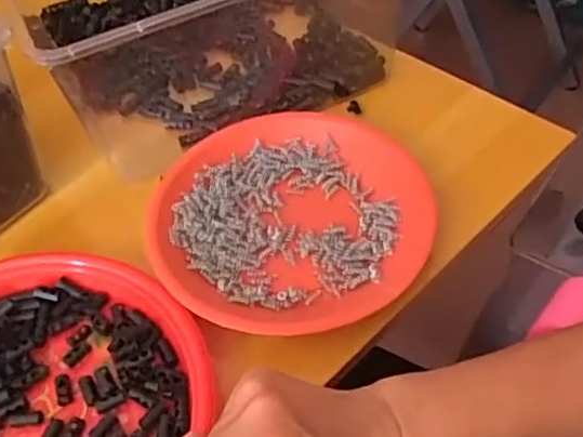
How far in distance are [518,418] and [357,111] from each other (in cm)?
30.5

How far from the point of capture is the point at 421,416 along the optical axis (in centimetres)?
32.1

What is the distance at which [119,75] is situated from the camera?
23.46 inches

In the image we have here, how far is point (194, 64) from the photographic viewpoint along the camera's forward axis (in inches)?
23.70

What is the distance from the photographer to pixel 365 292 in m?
0.427

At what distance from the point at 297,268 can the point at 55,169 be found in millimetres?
249

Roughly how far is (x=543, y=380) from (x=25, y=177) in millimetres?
381

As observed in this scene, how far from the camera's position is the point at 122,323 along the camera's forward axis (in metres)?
0.427

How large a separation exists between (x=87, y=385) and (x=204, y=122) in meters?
0.241

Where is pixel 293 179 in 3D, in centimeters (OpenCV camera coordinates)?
(0.2, -3.0, 50.4)

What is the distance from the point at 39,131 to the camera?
53.9cm

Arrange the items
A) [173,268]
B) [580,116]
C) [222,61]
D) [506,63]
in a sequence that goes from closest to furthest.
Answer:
1. [173,268]
2. [222,61]
3. [580,116]
4. [506,63]

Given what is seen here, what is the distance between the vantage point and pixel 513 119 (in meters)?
0.534

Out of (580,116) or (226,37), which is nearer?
(226,37)

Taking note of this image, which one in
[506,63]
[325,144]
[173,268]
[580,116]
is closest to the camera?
[173,268]

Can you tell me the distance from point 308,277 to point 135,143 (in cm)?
21.5

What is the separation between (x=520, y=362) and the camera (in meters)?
0.338

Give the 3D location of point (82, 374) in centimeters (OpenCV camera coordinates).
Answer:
(-13.2, 9.9, 41.4)

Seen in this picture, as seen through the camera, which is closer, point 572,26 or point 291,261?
point 291,261

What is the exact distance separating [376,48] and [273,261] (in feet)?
0.788

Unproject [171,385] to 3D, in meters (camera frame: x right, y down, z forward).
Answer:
(-0.073, 0.101, 0.397)

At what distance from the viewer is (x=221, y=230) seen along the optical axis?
0.470 m
